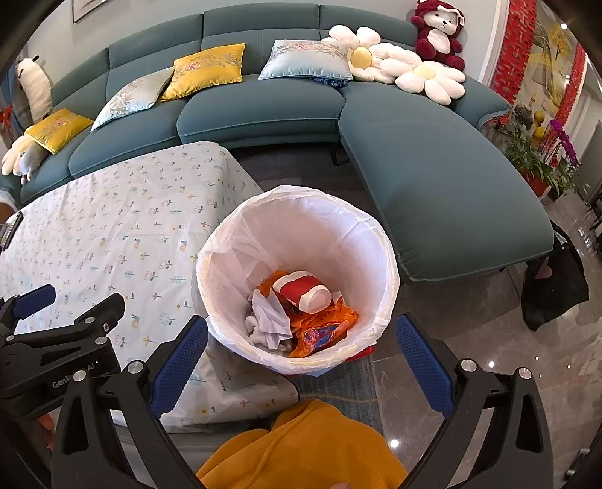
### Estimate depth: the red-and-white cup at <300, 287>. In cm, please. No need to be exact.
Roughly 39cm.

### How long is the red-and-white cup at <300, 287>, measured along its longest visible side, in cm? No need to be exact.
Roughly 10cm.

